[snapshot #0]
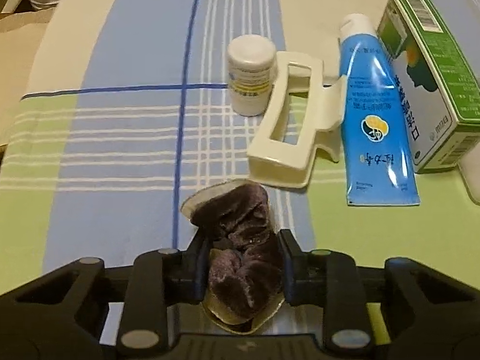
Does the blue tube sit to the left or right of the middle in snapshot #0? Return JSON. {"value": "right"}
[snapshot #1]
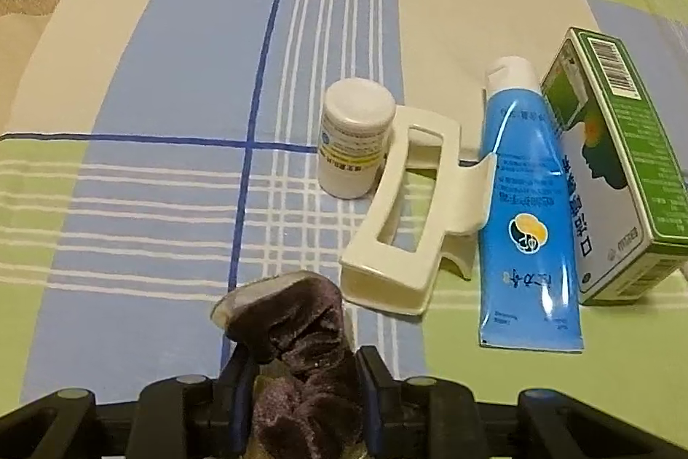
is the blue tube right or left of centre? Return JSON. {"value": "right"}
